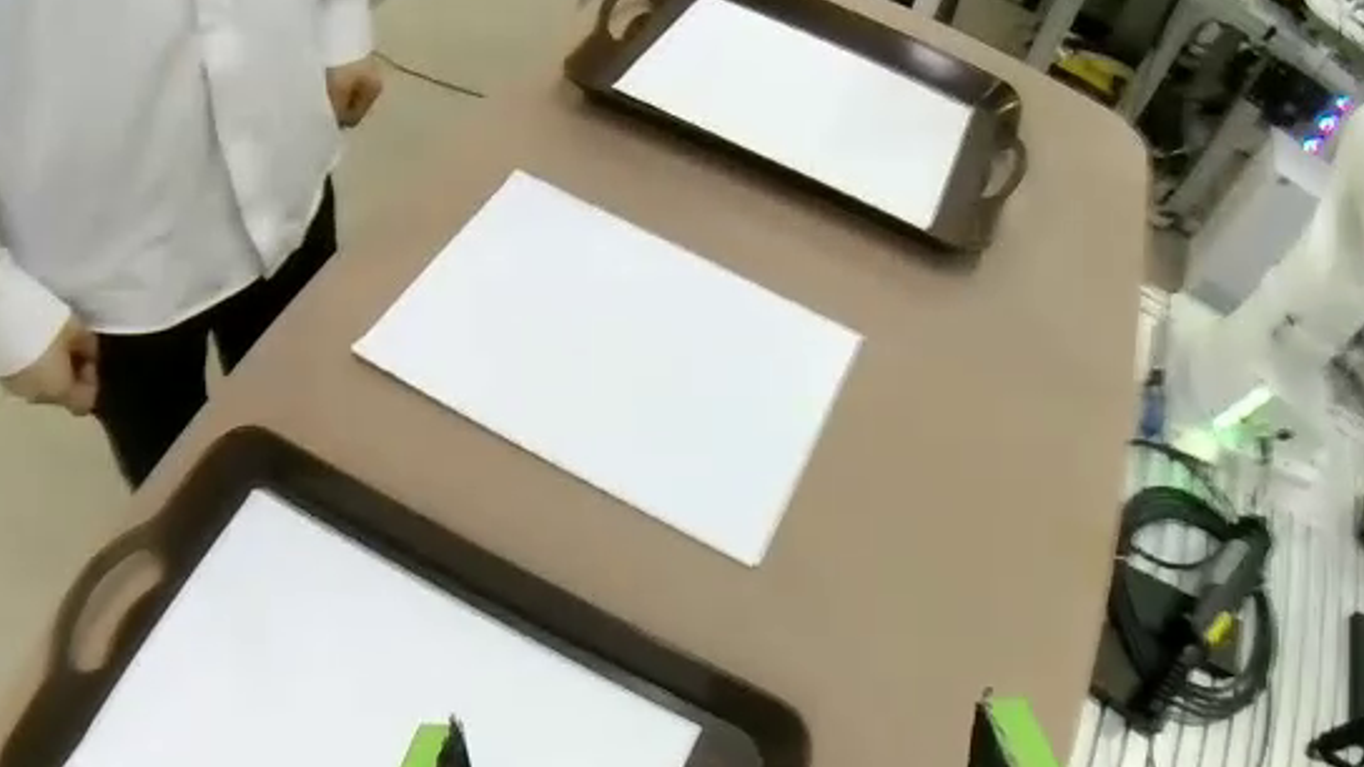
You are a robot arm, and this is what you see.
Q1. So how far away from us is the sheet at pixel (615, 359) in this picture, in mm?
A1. 613mm from the camera.

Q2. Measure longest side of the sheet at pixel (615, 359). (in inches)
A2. Around 11.8in, longest side.

